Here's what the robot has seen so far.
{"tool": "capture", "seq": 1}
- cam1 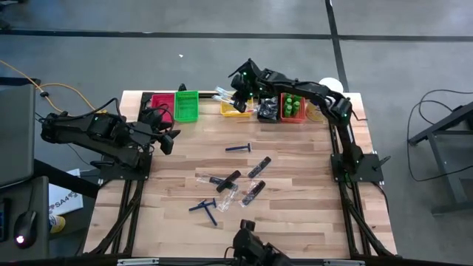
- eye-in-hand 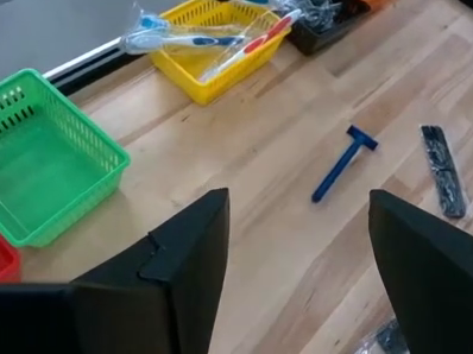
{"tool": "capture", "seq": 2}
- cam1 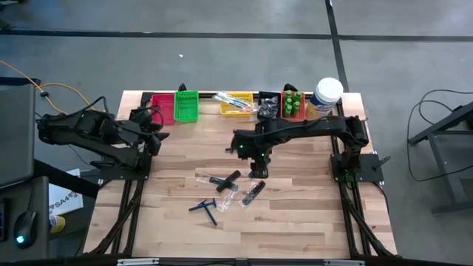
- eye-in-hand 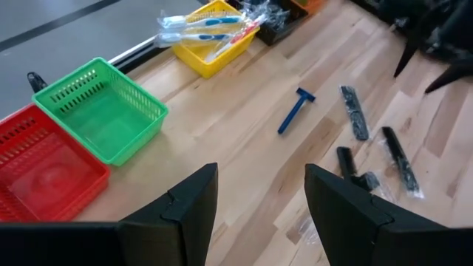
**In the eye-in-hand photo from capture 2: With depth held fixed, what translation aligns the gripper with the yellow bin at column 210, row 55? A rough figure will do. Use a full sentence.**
To point right at the yellow bin at column 210, row 55, I need to shift 64 mm left and 43 mm up.

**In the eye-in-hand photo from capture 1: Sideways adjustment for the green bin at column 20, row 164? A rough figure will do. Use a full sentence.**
The TCP must translate sideways to align with the green bin at column 20, row 164, by 251 mm left.

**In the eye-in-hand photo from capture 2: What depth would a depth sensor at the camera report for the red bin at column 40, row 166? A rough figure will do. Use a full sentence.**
From the lens, the red bin at column 40, row 166 is about 339 mm away.

